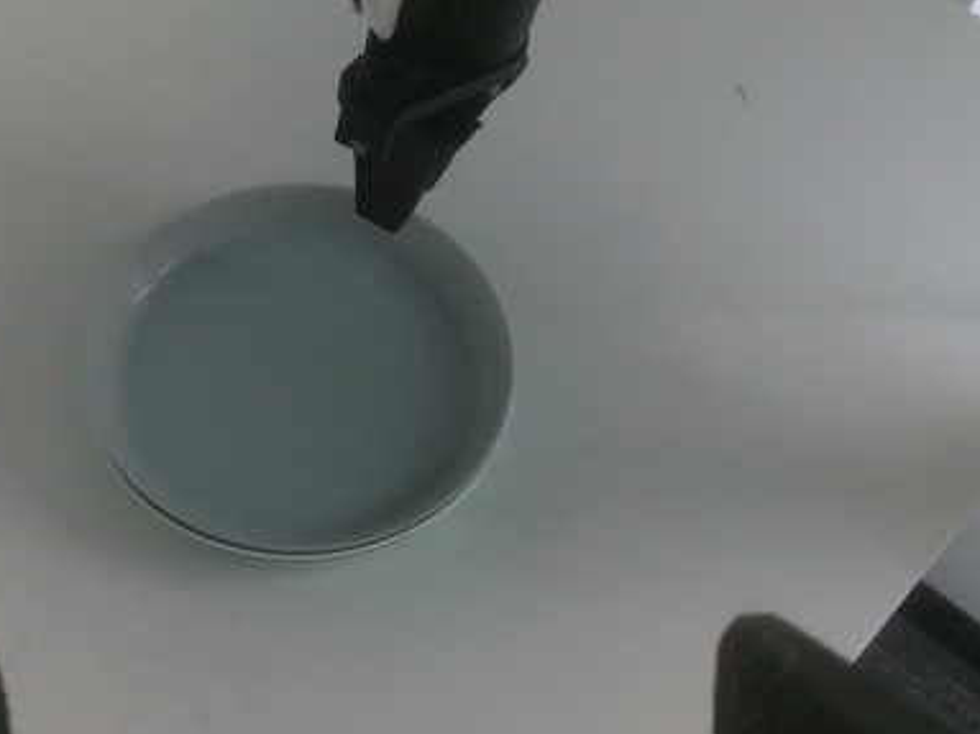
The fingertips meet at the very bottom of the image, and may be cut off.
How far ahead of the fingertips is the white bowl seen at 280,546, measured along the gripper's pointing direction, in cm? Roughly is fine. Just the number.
32
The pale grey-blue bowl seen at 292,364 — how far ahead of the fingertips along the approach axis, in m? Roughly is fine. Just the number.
0.41
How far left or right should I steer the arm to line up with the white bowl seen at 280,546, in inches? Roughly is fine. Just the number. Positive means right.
-1
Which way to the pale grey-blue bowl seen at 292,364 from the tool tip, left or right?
left
